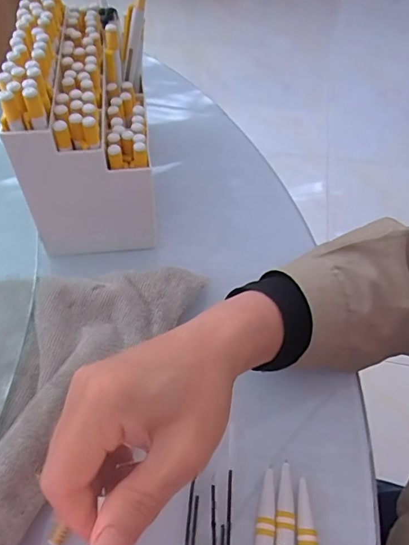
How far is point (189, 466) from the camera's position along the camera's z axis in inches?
7.92

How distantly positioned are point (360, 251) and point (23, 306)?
0.254 metres

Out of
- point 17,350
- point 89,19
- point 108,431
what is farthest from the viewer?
point 89,19

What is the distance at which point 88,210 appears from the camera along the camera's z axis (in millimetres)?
367

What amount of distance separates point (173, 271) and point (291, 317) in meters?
0.108

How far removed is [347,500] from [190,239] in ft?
0.783

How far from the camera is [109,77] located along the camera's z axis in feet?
1.257

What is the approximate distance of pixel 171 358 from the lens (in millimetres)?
221

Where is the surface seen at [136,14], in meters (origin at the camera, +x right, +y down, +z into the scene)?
(-0.057, -0.217, 0.371)

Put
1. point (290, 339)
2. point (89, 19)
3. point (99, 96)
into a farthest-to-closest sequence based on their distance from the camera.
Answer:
1. point (89, 19)
2. point (99, 96)
3. point (290, 339)

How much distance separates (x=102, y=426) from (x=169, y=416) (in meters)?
0.030

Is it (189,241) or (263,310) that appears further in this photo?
(189,241)

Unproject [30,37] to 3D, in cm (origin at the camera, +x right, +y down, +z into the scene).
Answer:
(-13.4, -17.9, 33.3)

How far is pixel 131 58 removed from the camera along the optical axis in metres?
0.395

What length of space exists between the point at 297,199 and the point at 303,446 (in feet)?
5.027

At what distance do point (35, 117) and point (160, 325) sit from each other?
17.2cm

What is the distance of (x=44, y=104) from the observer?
307mm

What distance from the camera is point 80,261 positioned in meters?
0.408

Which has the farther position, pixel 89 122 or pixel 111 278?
pixel 111 278

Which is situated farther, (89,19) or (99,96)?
(89,19)

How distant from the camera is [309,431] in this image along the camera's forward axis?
1.037ft

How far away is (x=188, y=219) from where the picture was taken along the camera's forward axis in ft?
1.419

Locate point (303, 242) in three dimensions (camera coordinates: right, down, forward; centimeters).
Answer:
(9.4, -2.8, 43.6)
